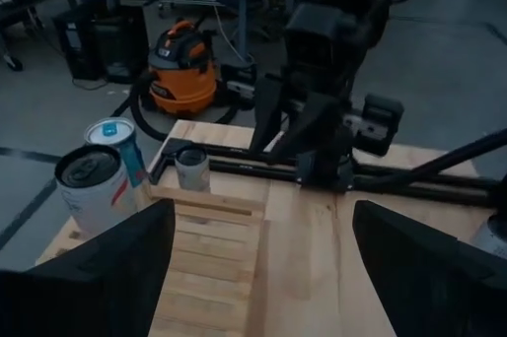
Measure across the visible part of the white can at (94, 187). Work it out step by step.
True size: about 5.1 cm
Endpoints: (66, 201), (126, 173)
Size in the image = sqrt((126 - 66)^2 + (201 - 173)^2) = 66 px
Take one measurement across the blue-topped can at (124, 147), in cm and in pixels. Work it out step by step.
True size: about 7.1 cm
Endpoints: (98, 121), (144, 167)
Size in the image = sqrt((144 - 98)^2 + (167 - 121)^2) = 65 px
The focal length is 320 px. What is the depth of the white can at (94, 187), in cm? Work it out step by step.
Distance from the camera = focal length * true size / size in the image = 320 * 5.1 / 66 = 24.7 cm
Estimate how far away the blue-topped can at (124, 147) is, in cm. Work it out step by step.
Distance from the camera = focal length * true size / size in the image = 320 * 7.1 / 65 = 35.0 cm
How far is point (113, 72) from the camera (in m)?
3.02
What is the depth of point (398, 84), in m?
3.02
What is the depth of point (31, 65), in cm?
326.9
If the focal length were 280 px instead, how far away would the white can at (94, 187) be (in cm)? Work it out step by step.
Distance from the camera = focal length * true size / size in the image = 280 * 5.1 / 66 = 21.6 cm
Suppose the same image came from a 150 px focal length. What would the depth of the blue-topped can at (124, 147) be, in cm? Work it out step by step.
Distance from the camera = focal length * true size / size in the image = 150 * 7.1 / 65 = 16.4 cm
